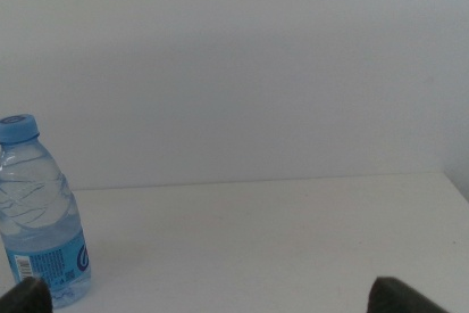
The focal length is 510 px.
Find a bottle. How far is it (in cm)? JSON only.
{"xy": [36, 208], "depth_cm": 40.5}
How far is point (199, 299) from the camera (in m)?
0.43
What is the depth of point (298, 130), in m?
0.61
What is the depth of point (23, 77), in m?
0.62
